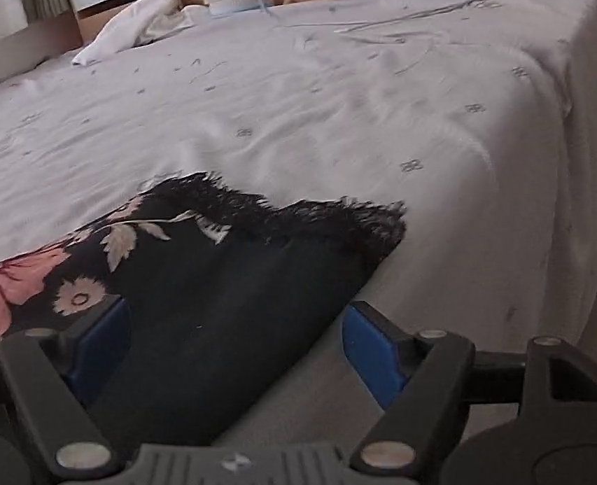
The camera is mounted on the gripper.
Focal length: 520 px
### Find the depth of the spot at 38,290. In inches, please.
8.7 inches.

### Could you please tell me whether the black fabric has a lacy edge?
Yes, it does.

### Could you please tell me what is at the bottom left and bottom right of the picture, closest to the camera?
Gripper fingers

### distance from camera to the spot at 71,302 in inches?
8.4 inches.

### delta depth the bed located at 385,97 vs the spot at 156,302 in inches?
6.0 inches.

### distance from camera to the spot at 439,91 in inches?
13.3 inches.

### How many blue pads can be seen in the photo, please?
Two

